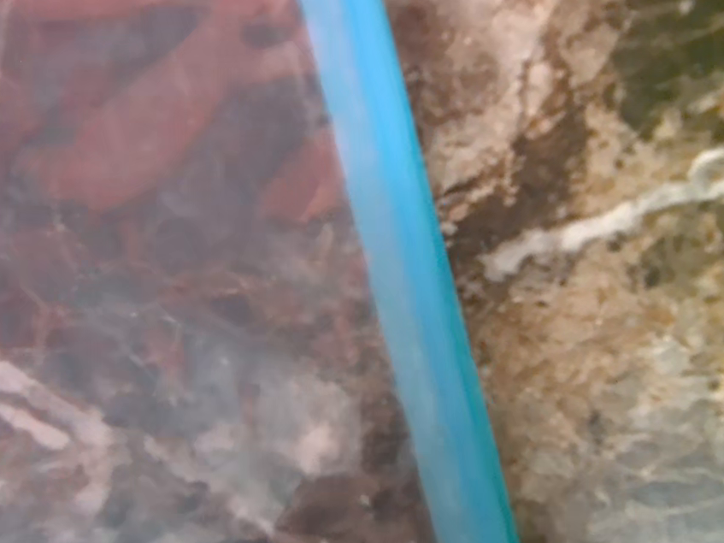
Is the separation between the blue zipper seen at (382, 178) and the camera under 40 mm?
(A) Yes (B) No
(B) No
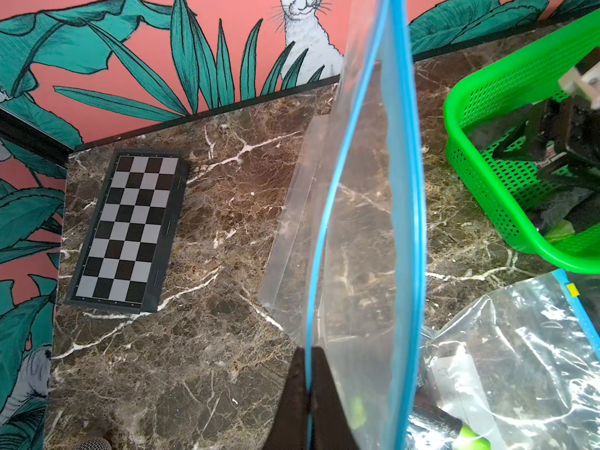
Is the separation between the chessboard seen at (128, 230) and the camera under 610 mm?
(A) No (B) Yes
(B) Yes
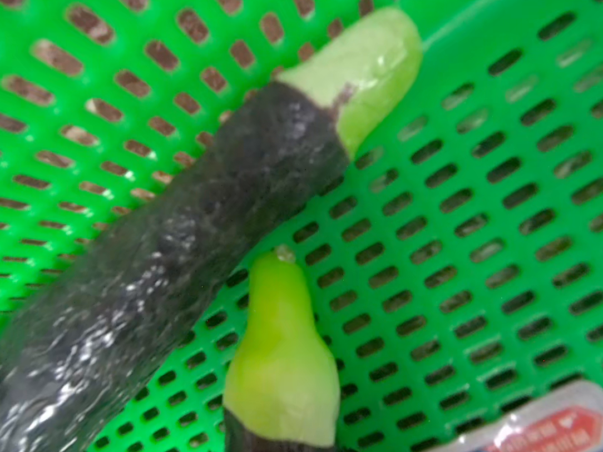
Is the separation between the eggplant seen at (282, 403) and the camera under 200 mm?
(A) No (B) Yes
(B) Yes
